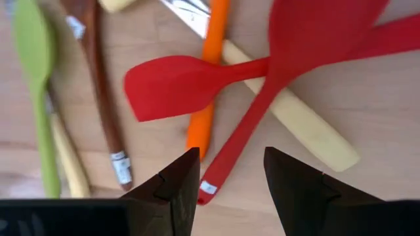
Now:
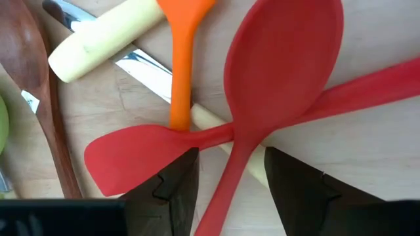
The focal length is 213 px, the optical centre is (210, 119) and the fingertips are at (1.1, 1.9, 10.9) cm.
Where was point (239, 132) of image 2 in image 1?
[273, 68]
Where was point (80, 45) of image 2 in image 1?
out of view
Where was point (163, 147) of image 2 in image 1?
[195, 78]
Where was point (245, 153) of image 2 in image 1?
[273, 91]
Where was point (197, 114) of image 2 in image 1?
[228, 50]
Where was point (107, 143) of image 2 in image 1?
[144, 72]
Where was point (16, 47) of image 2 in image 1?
out of view
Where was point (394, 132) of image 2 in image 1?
out of view
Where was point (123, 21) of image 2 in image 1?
out of view
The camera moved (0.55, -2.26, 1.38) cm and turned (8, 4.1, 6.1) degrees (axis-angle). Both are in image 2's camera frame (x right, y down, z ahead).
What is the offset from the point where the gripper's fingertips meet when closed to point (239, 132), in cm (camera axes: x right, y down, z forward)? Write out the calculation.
Same point in image 1: (273, 68)
Lens distortion: small
Without the rotation = (273, 68) rotated by (-8, -4.1, -6.1) degrees = (251, 94)
Parallax in y = 94 − 132 = -38 px
Pixels from centre = 94 − 119 = -25 px
Depth = (focal length × move down − pixels from centre × move ahead) ÷ parallax = (213 × (-2.26) − (-25) × 1.38) ÷ (-38) = (-481.38 − (-34.5)) ÷ (-38) = -446.88 ÷ (-38) = 11.8 cm
Right of the camera = (x − centre x) × depth ÷ focal length = (239 − 210) × 11.8 ÷ 213 = 1.6 cm
Down from the camera = (y − centre y) × depth ÷ focal length = (132 − 119) × 11.8 ÷ 213 = 0.7 cm
From the fingertips = (right, down, depth) − fingertips = (1.6, 0.7, 11.8) − (1.1, 1.9, 10.9) = (0.5, -1.2, 0.9) cm
Is that point where the fingertips would close? maybe
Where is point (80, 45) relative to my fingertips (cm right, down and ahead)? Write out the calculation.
Same point in image 1: out of view, so can't triangulate
Estimated depth ≈ 12.0 cm
Right of the camera ≈ -7.5 cm
Down from the camera ≈ -4.2 cm
From the fingertips = (right, down, depth) − fingertips = (-7.5, -4.2, 12.0) − (1.1, 1.9, 10.9) = (-8.6, -6.1, 1.1) cm
Is that point where the fingertips would close? no
